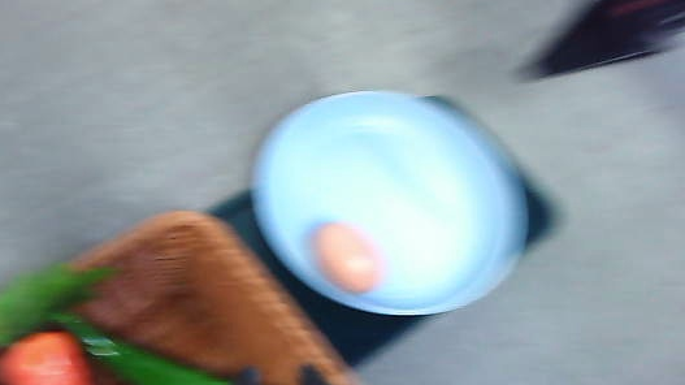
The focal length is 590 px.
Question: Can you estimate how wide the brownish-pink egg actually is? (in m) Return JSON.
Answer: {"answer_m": 0.043}

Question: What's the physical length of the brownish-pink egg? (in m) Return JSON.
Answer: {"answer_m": 0.063}

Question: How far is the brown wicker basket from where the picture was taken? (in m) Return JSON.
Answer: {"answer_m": 0.439}

